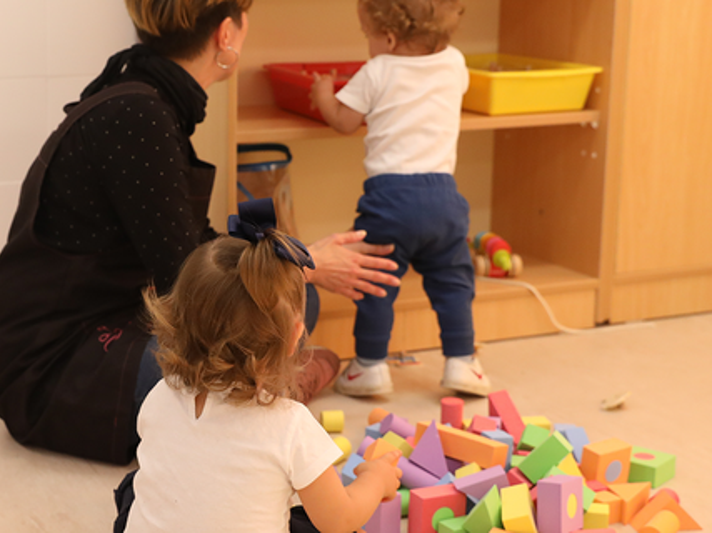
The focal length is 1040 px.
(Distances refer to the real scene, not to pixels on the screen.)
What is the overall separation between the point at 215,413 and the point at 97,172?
0.71m

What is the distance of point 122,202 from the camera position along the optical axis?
5.67 feet

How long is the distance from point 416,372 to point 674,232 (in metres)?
0.80

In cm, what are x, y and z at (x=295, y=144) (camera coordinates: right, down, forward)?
(-15, -31, 267)

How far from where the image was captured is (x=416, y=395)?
2.16 meters

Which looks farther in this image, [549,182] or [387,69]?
[549,182]

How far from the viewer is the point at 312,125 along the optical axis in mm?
2259

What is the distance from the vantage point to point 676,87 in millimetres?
2492

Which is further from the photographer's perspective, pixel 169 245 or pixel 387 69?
pixel 387 69

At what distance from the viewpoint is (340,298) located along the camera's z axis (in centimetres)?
237

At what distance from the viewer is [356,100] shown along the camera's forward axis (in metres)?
2.13

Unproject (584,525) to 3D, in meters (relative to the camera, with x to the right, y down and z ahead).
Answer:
(0.35, 0.40, 1.58)

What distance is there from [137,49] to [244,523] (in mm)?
958

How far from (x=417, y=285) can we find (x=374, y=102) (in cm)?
53

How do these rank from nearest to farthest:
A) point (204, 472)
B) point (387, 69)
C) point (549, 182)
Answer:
point (204, 472)
point (387, 69)
point (549, 182)

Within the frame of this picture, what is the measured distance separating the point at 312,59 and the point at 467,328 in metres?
0.88

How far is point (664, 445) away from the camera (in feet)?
6.25

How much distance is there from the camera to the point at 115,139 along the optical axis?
5.63ft

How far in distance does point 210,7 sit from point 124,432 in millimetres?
733

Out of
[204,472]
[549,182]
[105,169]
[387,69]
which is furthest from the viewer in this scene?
[549,182]

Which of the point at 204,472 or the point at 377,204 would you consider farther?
the point at 377,204

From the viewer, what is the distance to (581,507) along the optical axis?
1.57 metres

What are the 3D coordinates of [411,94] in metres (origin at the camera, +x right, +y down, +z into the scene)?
(0.11, -0.35, 2.10)
